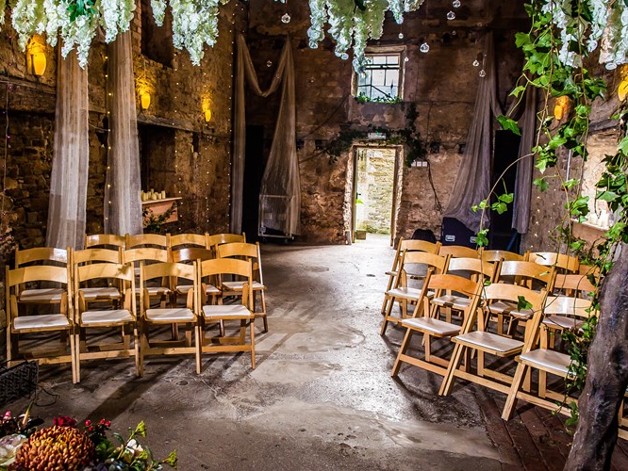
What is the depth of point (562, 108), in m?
7.537
